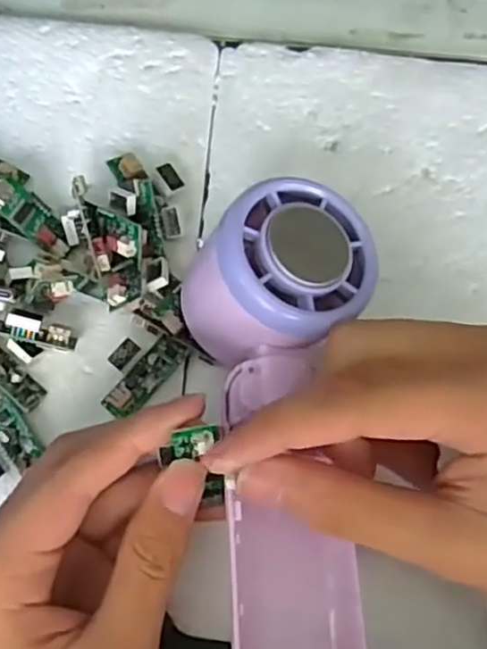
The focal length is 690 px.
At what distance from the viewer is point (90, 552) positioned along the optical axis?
231 millimetres

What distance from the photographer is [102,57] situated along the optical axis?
0.30 m

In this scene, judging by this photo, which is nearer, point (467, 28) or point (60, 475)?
point (60, 475)

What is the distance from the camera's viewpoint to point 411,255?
294mm

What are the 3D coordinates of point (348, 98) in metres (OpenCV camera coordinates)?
(0.045, -0.099, 0.304)

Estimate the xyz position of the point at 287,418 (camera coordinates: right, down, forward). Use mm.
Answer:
(12, 27, 201)

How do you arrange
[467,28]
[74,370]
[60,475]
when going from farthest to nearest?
[467,28], [74,370], [60,475]

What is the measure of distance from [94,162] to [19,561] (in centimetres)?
16.5

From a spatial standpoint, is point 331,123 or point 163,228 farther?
point 331,123

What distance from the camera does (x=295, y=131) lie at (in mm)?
301

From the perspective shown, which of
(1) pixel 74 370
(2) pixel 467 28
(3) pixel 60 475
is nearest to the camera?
(3) pixel 60 475

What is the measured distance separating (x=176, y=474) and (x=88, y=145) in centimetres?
15.0

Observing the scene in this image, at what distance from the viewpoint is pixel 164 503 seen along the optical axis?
216mm

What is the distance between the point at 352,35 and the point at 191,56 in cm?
7.9

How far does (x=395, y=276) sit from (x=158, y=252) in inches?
3.89

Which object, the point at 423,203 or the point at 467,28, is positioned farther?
the point at 467,28

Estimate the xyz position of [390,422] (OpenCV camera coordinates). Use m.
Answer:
(0.041, 0.027, 0.196)

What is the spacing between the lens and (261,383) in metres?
0.23

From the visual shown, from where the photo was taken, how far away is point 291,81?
303 millimetres

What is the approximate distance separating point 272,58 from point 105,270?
123 millimetres

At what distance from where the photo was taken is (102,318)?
277mm

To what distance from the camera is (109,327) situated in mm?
276

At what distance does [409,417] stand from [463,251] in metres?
0.12
